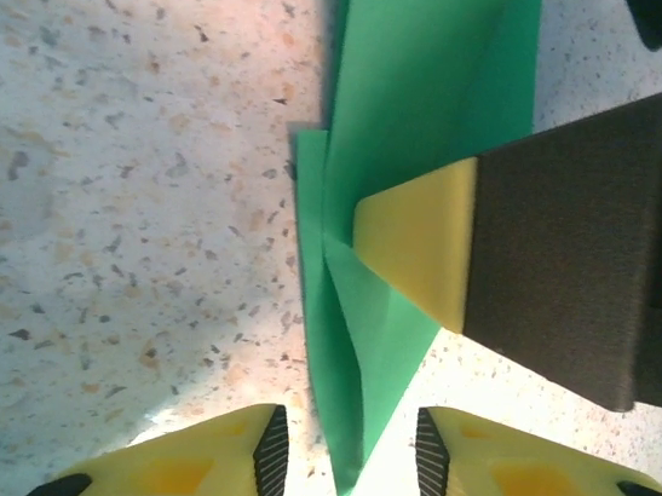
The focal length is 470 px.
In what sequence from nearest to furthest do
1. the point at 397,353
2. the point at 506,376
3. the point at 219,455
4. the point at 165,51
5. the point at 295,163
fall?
1. the point at 219,455
2. the point at 165,51
3. the point at 295,163
4. the point at 397,353
5. the point at 506,376

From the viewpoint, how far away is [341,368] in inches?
5.06

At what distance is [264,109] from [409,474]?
0.398ft

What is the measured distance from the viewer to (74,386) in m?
0.090

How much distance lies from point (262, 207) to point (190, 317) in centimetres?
2.9

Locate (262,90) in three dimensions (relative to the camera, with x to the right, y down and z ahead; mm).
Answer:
(-15, -35, 107)

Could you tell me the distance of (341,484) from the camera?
0.430ft

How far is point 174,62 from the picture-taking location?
0.095 meters

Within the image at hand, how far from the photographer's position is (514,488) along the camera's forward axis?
68mm

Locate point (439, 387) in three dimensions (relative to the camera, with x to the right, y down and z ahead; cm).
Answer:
(3.7, 4.7, 15.6)

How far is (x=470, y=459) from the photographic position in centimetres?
6.8

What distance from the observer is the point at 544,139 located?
0.084 m

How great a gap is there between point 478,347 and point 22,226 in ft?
0.464

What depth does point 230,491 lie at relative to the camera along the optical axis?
0.061 meters

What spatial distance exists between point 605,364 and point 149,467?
7.6 centimetres

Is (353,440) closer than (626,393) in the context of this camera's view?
No

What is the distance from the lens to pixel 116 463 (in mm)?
68

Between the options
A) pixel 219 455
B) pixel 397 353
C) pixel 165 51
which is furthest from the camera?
pixel 397 353

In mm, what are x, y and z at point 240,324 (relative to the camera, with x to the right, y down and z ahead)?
(-21, 18, 109)

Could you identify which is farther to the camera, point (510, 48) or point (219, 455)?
point (510, 48)

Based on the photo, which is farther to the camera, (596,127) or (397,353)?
(397,353)

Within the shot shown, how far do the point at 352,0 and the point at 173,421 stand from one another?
10.7cm

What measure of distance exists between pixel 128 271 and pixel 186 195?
0.75 inches
